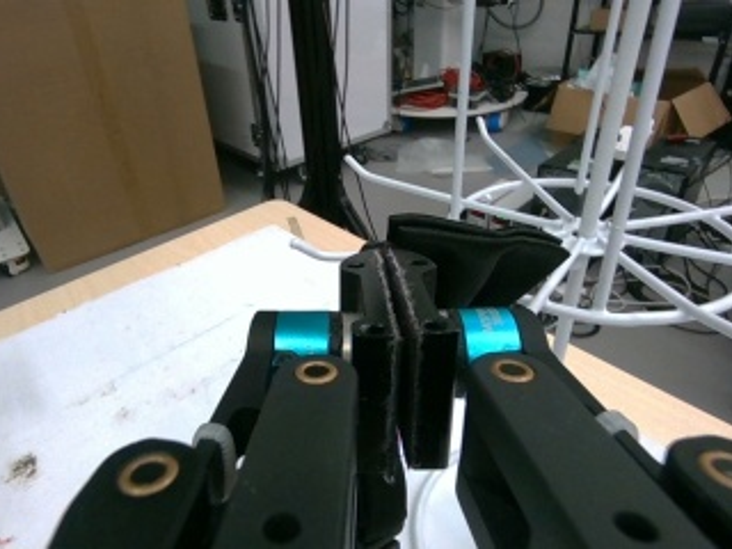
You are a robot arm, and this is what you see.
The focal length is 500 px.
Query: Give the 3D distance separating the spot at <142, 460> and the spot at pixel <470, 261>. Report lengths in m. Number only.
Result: 0.131
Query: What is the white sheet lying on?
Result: A light wooden table.
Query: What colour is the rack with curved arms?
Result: The rack with curved arms is white.
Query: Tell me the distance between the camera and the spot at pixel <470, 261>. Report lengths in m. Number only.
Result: 0.168
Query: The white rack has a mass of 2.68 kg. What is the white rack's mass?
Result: The white rack's mass is 2.68 kg.
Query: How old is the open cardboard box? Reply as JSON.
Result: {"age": null, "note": "can't tell from the photo"}
